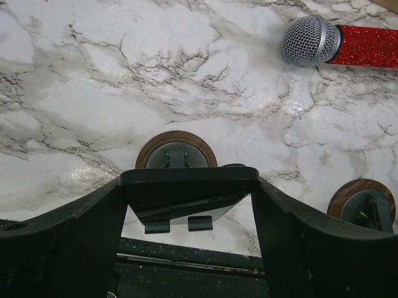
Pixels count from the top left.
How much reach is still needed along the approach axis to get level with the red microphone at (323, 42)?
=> 0.148 m
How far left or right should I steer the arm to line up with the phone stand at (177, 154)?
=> Left 0.017 m
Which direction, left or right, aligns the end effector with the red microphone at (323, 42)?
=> Right
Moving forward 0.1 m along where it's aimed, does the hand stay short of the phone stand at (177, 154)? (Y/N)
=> N
